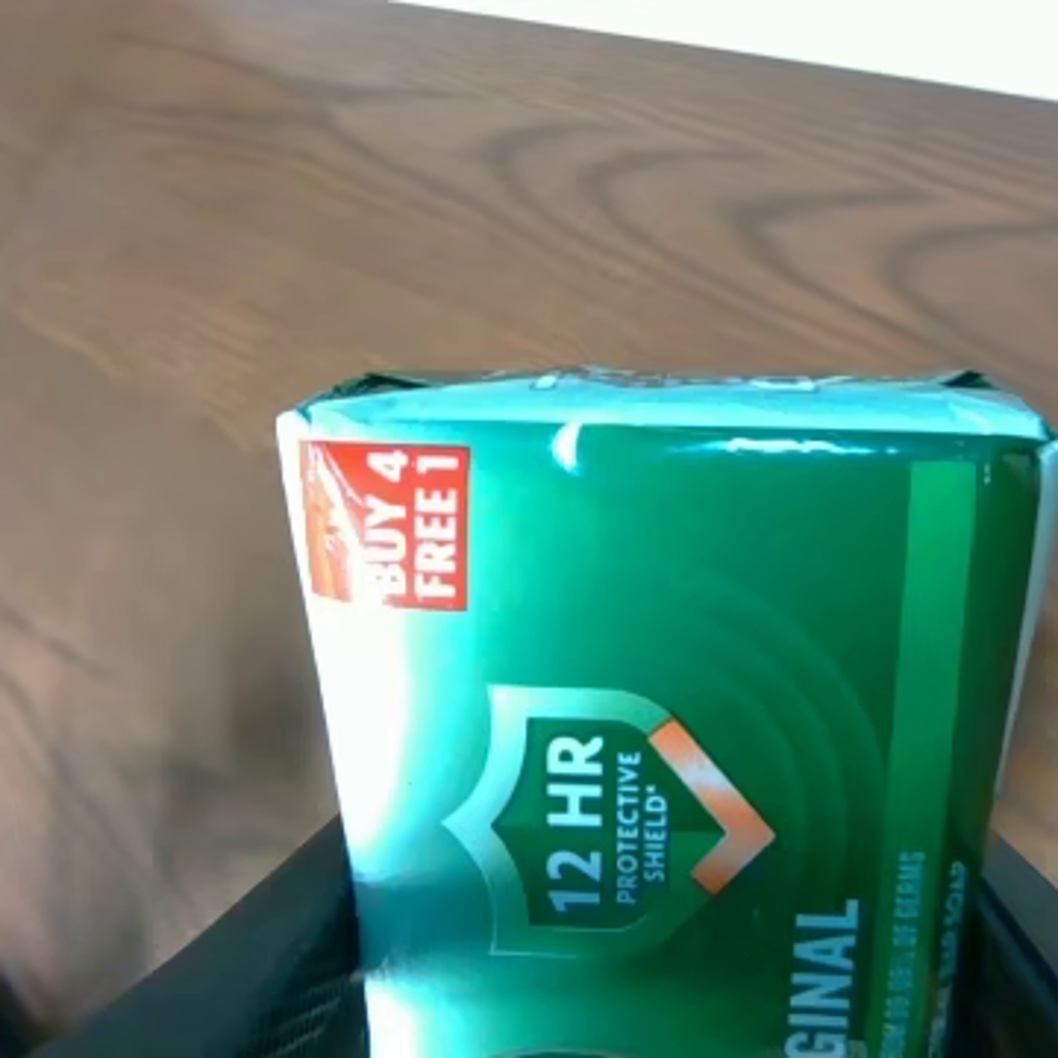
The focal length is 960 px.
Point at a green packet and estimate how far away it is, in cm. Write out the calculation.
Pixel: (674, 586)
Endpoints: (327, 714), (1012, 714)
Span in pixels = 1012 - 327 = 685 px
True span ~ 4.9 cm
Distance = focal length * true span / span in pixels = 960 * 4.9 / 685 = 6.9 cm
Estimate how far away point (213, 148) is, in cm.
76.2
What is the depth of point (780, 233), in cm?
52.0
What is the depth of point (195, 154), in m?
0.77
